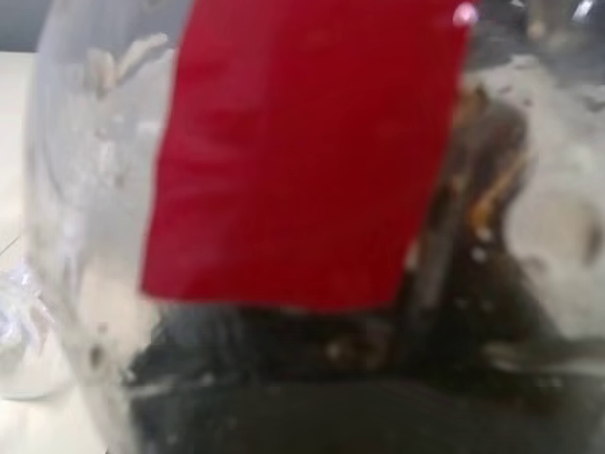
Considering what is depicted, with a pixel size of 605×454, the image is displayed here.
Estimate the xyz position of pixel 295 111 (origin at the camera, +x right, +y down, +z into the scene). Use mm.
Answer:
(-1, -23, 104)

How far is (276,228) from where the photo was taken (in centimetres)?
10.2

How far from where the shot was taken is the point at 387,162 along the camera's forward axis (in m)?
0.11

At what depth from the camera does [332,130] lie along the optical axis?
0.10 m

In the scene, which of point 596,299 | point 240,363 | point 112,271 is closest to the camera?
point 240,363

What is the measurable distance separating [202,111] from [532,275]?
82 millimetres

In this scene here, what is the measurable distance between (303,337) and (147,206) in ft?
0.21

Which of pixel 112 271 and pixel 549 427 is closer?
pixel 549 427

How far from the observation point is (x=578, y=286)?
127 millimetres

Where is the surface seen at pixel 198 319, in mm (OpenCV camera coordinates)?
(-17, 15, 88)

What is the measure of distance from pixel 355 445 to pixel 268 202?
50 mm

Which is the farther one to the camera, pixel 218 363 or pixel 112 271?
pixel 112 271

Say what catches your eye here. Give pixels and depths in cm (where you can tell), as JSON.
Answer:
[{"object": "drink", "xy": [387, 410]}, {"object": "red label", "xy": [313, 85], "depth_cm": 10.6}]

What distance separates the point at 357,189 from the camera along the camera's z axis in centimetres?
10.5

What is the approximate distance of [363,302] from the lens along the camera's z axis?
10.1 centimetres

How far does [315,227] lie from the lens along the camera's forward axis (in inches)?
4.02

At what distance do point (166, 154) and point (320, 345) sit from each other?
58 millimetres

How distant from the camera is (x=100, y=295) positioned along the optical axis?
6.62 inches
